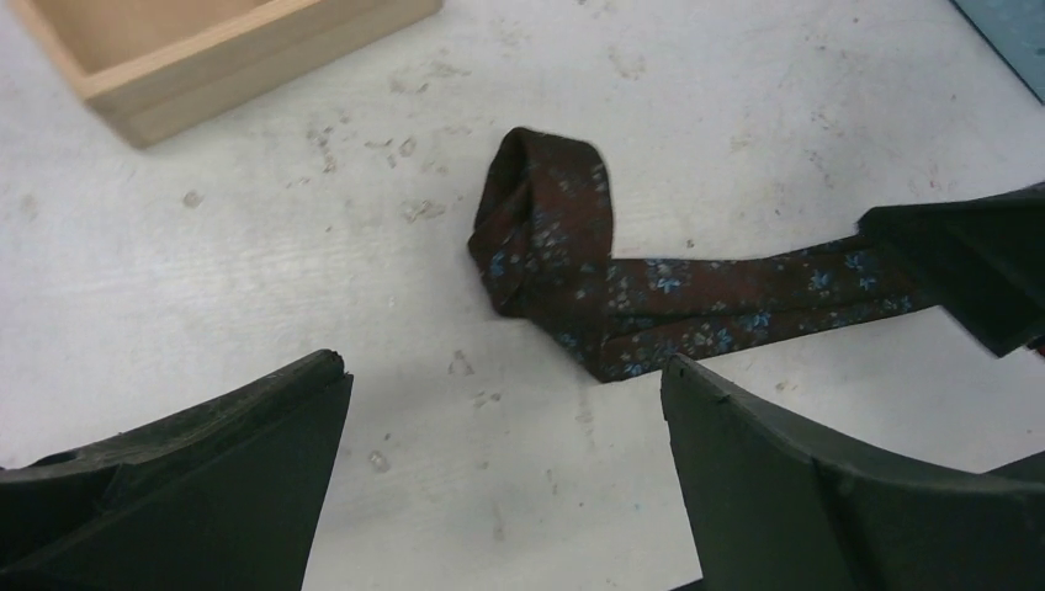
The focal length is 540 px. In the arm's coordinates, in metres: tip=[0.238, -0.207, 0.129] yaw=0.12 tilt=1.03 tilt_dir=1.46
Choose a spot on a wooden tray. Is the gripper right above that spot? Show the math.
Wooden tray: at (162, 60)
Where the gripper would land: (426, 358)
Error right in the image ≈ -0.104 m
Error up in the image ≈ 0.104 m
Image right, in the arm's axes = (cos(yaw), sin(yaw)) = (cos(0.12), sin(0.12)) = (0.993, 0.120)
Image up, in the arm's axes = (-sin(yaw), cos(yaw)) = (-0.120, 0.993)
Move = error right × image right + error up × image up = -0.104 × (0.993, 0.120) + 0.104 × (-0.120, 0.993) = (-0.116, 0.091) m
Target = tip + move = (0.238, -0.207) + (-0.116, 0.091) = (0.122, -0.116) m
Length of the move = √((-0.116)² + 0.091²) = 0.147 m
Lined up (within 0.02 m)? 0.147 ≥ 0.02, so no
